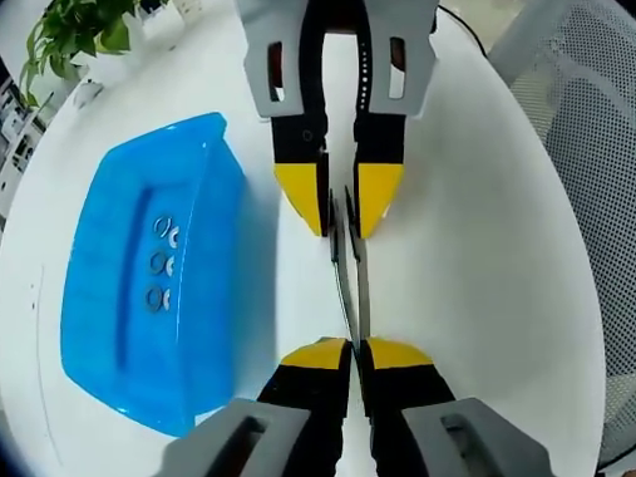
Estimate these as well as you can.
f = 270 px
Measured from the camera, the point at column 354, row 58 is 8.7 inches away.
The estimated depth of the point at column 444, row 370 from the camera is 4.4 inches.
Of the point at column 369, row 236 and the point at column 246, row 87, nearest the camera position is the point at column 369, row 236.
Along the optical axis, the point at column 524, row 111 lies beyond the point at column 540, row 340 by 3.8 inches.
